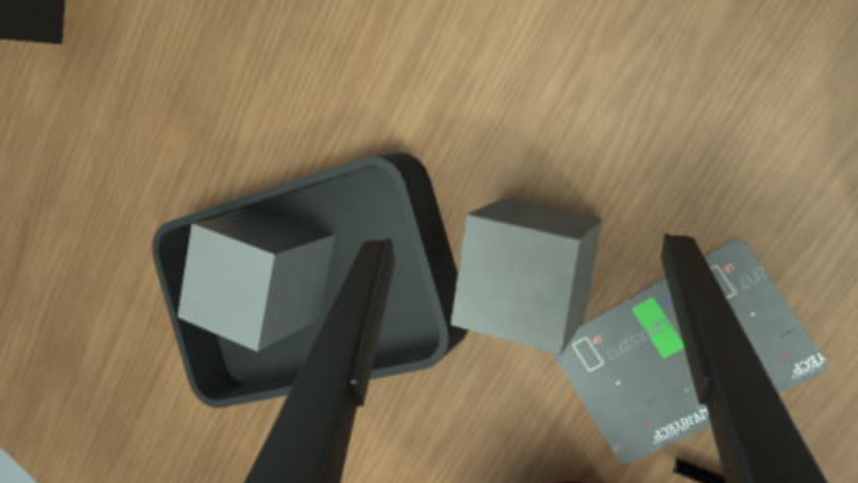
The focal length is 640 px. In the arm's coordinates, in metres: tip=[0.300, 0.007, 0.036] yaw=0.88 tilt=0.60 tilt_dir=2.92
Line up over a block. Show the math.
Block: pixel (525, 273)
Where the gripper would land, going straight down: (606, 190)
Offset right in the picture: about -0.019 m
Offset up in the picture: about -0.024 m
Picture right, in the arm's axes = (cos(yaw), sin(yaw)) = (cos(0.88), sin(0.88)) = (0.637, 0.771)
Picture up, in the arm's axes = (-sin(yaw), cos(yaw)) = (-0.771, 0.637)
Move = offset right * picture right + offset up * picture up = -0.019 * (0.637, 0.771) + (-0.024) * (-0.771, 0.637) = (0.006, -0.030) m
New position = tip + move = (0.300, 0.007) + (0.006, -0.030) = (0.306, -0.023) m
Length of the move = sqrt(0.006^2 + (-0.030)^2) = 0.031 m
Lined up to begin with (within 0.02 m)? 0.031 >= 0.02, so no
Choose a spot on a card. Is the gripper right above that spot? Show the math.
Card: pixel (650, 362)
Where the gripper would land, going straight down: (606, 190)
Offset right in the picture: about 0.017 m
Offset up in the picture: about -0.065 m
Picture right, in the arm's axes = (cos(yaw), sin(yaw)) = (cos(0.88), sin(0.88)) = (0.637, 0.771)
Picture up, in the arm's axes = (-sin(yaw), cos(yaw)) = (-0.771, 0.637)
Move = offset right * picture right + offset up * picture up = 0.017 * (0.637, 0.771) + (-0.065) * (-0.771, 0.637) = (0.061, -0.028) m
New position = tip + move = (0.300, 0.007) + (0.061, -0.028) = (0.361, -0.021) m
Length of the move = sqrt(0.061^2 + (-0.028)^2) = 0.067 m
Lined up (within 0.02 m)? 0.067 >= 0.02, so no
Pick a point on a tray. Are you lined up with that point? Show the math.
Tray: pixel (350, 223)
Where the gripper would land, going straight down: (606, 190)
Offset right in the picture: about -0.110 m
Offset up in the picture: about -0.017 m
Picture right, in the arm's axes = (cos(yaw), sin(yaw)) = (cos(0.88), sin(0.88)) = (0.637, 0.771)
Picture up, in the arm's axes = (-sin(yaw), cos(yaw)) = (-0.771, 0.637)
Move = offset right * picture right + offset up * picture up = -0.110 * (0.637, 0.771) + (-0.017) * (-0.771, 0.637) = (-0.057, -0.096) m
New position = tip + move = (0.300, 0.007) + (-0.057, -0.096) = (0.243, -0.089) m
Length of the move = sqrt((-0.057)^2 + (-0.096)^2) = 0.112 m
Lined up (within 0.02 m)? 0.112 >= 0.02, so no
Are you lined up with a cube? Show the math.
Cube: pixel (254, 277)
Where the gripper would land, going straight down: (606, 190)
Offset right in the picture: about -0.127 m
Offset up in the picture: about -0.031 m
Picture right, in the arm's axes = (cos(yaw), sin(yaw)) = (cos(0.88), sin(0.88)) = (0.637, 0.771)
Picture up, in the arm's axes = (-sin(yaw), cos(yaw)) = (-0.771, 0.637)
Move = offset right * picture right + offset up * picture up = -0.127 * (0.637, 0.771) + (-0.031) * (-0.771, 0.637) = (-0.057, -0.118) m
New position = tip + move = (0.300, 0.007) + (-0.057, -0.118) = (0.243, -0.111) m
Length of the move = sqrt((-0.057)^2 + (-0.118)^2) = 0.131 m
Lined up (within 0.02 m)? 0.131 >= 0.02, so no
